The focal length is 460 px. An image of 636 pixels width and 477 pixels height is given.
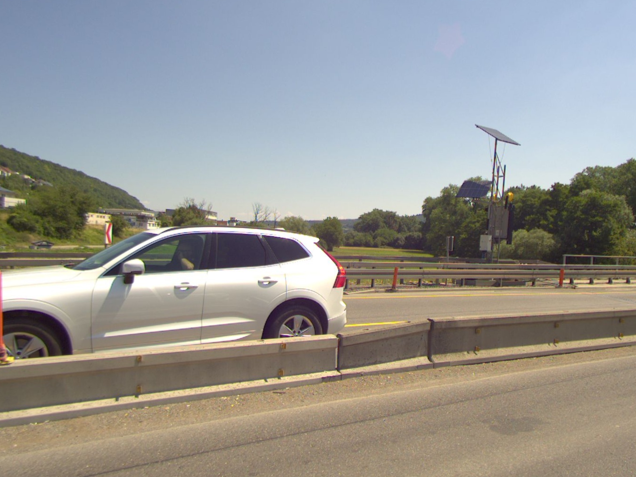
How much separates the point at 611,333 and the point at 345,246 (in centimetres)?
447

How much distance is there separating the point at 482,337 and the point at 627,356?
2.30 m

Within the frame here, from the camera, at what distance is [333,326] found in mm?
5986

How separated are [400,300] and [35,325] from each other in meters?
8.66

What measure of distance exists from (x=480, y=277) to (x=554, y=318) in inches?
472

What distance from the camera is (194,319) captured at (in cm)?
510

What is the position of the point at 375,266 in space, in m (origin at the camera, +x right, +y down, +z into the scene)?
(1.86, 0.88, 15.05)

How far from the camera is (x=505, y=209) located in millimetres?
18743

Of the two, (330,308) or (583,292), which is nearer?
(330,308)

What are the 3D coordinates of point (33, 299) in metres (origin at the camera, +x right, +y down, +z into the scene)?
(-2.68, 0.55, 4.42)

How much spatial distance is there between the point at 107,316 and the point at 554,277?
20.0m

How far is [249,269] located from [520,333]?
3781mm

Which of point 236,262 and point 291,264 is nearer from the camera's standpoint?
point 236,262

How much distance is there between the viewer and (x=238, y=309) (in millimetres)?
5356

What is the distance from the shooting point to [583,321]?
22.4 feet

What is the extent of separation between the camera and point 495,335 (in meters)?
6.07

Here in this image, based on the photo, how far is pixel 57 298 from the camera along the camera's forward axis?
4483 millimetres

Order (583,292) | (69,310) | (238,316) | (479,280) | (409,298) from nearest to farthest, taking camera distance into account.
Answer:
(69,310)
(238,316)
(409,298)
(583,292)
(479,280)

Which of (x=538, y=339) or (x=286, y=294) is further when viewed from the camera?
(x=538, y=339)

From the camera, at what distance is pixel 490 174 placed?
18.9 meters

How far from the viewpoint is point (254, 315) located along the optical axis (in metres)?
5.43

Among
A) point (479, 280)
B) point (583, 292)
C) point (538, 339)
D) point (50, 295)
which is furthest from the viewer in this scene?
point (479, 280)

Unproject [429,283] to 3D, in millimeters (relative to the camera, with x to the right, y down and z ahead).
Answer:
(3881, 1500, 16067)
